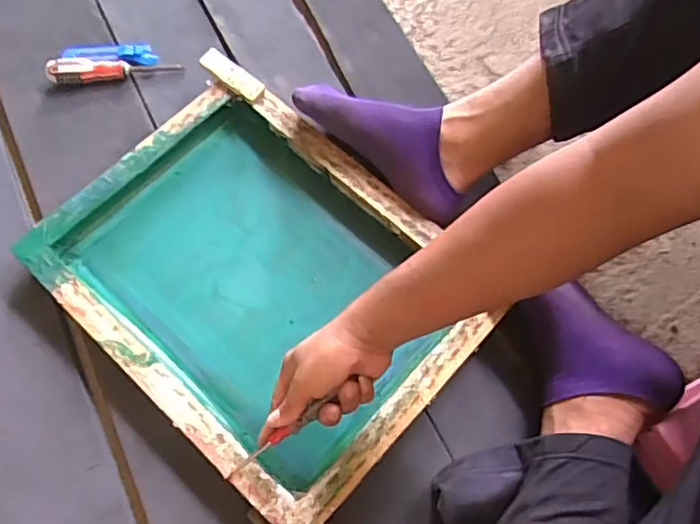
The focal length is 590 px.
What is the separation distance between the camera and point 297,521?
0.57 m

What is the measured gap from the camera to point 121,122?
76.2cm

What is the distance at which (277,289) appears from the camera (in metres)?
0.69

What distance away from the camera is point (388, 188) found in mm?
698

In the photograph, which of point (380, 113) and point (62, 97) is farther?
point (62, 97)

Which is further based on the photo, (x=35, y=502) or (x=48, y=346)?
(x=48, y=346)

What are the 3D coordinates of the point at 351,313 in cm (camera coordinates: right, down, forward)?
(0.1, 4.6, 51.9)

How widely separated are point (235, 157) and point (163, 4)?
290 mm

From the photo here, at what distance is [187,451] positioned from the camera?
2.007ft

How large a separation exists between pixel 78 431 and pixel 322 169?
1.331 feet

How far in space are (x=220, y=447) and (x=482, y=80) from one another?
0.58 meters

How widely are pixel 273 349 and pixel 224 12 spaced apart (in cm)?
48.8

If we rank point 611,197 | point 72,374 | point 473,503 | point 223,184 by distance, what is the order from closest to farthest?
point 611,197
point 473,503
point 72,374
point 223,184

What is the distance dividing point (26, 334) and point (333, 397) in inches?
14.69

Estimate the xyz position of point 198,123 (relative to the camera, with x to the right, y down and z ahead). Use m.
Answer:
(-0.190, -0.173, 0.730)

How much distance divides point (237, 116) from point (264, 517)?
1.536 feet

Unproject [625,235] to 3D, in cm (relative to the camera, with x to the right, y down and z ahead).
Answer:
(19.7, -1.9, 43.3)

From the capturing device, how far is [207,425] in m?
0.60

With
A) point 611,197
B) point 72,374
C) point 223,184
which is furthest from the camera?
point 223,184

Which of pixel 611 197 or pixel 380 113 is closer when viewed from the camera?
pixel 611 197

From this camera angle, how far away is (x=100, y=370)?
647mm

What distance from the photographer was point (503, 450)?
0.61m

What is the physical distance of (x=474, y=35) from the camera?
841mm
